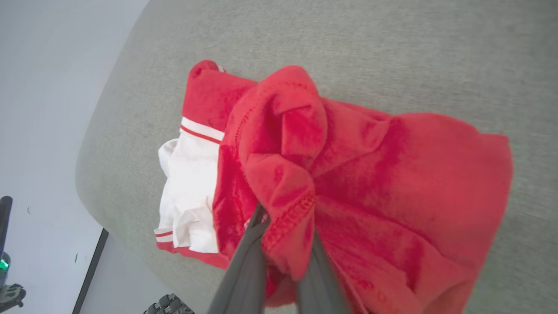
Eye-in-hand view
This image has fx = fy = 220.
(1) Estimate how far from the lens the spot at (x=151, y=123) is.
Solution: About 314mm.
(2) Estimate how far from the lens the spot at (x=165, y=150) is.
Solution: About 204mm.
(3) Estimate how far from the lens the spot at (x=317, y=36) is.
Solution: About 203mm.
(4) Estimate how far from the lens the spot at (x=194, y=96) is.
Solution: About 186mm.
(5) Estimate how far from the lens the spot at (x=41, y=56) is.
Solution: About 636mm.
(6) Estimate how far from the lens the spot at (x=114, y=212) is.
Solution: About 318mm.
(7) How far off is the spot at (x=194, y=153) from whoever took this picture?
Solution: About 189mm.
